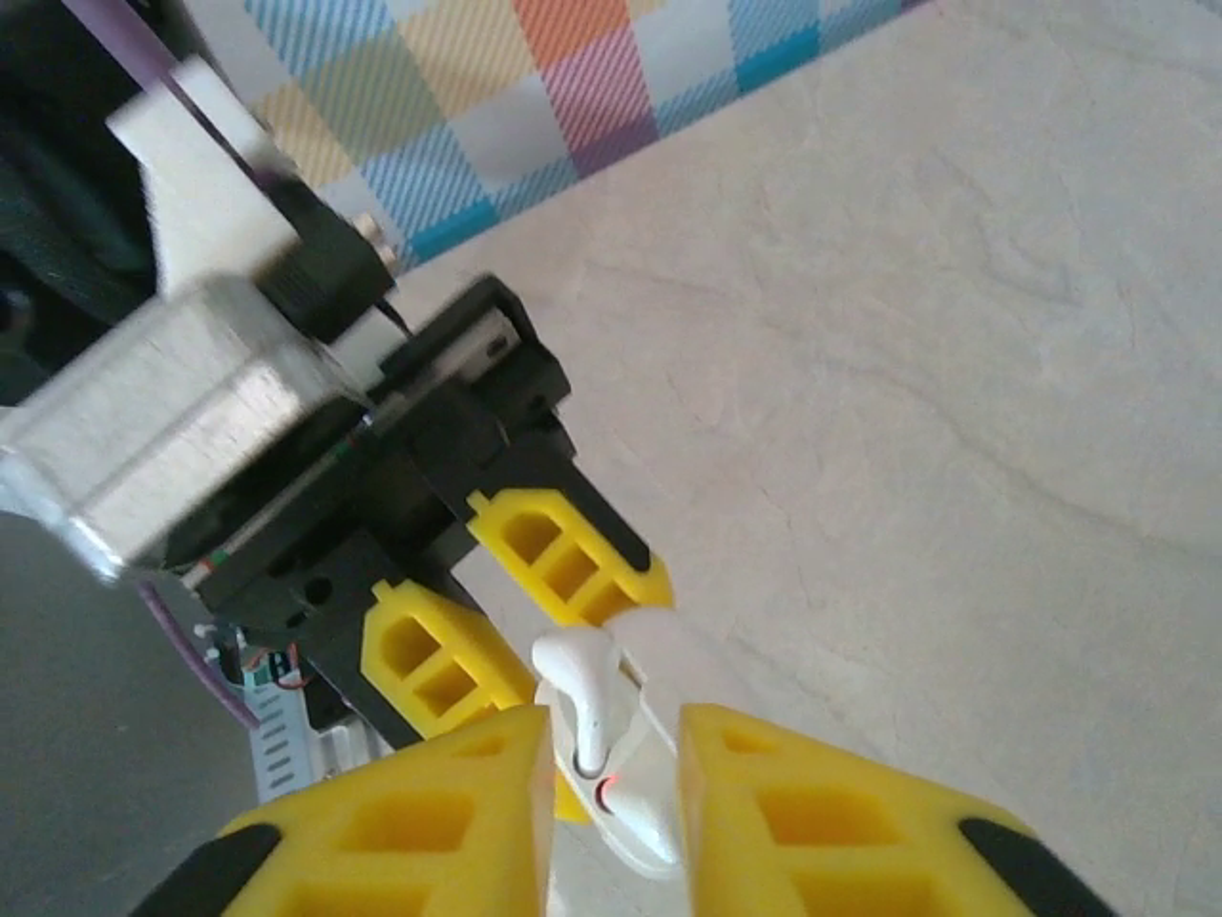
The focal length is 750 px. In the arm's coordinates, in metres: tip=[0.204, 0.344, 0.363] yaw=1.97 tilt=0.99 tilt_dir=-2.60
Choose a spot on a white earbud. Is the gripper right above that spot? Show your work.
White earbud: pixel (575, 658)
Going straight down, the gripper lands at: (674, 786)
Gap right in the image ~ -0.014 m
Gap up in the image ~ 0.020 m
Image right, in the arm's axes = (cos(yaw), sin(yaw)) = (cos(1.97), sin(1.97)) = (-0.389, 0.921)
Image up, in the arm's axes = (-sin(yaw), cos(yaw)) = (-0.921, -0.389)
Move = gap right * image right + gap up * image up = -0.014 * (-0.389, 0.921) + 0.020 * (-0.921, -0.389) = (-0.013, -0.021) m
Goal = tip + move = (0.204, 0.344) + (-0.013, -0.021) = (0.191, 0.323) m
Length of the move = sqrt((-0.013)**2 + (-0.021)**2) = 0.025 m
Lined up (within 0.02 m)? 0.025 >= 0.02, so no
